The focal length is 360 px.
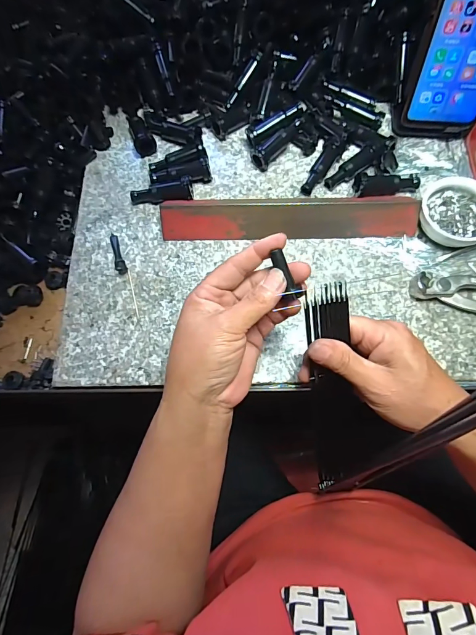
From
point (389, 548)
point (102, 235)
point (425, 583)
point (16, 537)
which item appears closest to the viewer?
point (425, 583)

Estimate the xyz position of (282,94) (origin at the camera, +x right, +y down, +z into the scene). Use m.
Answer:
(0.051, -0.260, 0.419)

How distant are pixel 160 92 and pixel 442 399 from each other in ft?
1.392

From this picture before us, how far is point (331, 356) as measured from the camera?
26.6 centimetres

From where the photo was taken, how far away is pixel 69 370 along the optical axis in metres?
0.340

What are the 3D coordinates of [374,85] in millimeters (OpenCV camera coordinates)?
(166, -282, 438)

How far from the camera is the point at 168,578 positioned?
0.260 meters

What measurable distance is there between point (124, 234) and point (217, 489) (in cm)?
26.9

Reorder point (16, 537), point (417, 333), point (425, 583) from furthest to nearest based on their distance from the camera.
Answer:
point (16, 537) → point (417, 333) → point (425, 583)

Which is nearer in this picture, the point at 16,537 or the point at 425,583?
the point at 425,583

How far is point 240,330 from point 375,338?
9.9 centimetres

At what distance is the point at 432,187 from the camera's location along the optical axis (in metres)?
0.367

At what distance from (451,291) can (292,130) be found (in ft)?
0.795

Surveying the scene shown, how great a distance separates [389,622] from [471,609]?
0.046m

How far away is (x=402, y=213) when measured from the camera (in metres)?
0.366

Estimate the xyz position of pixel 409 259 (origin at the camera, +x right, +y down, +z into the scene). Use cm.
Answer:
(17.3, -5.9, 36.5)

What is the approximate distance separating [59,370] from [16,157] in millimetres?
237

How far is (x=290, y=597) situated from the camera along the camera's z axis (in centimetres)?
21.6

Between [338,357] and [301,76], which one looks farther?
[301,76]

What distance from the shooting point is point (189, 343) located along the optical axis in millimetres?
240

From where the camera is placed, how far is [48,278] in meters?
0.394

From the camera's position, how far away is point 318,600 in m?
0.218
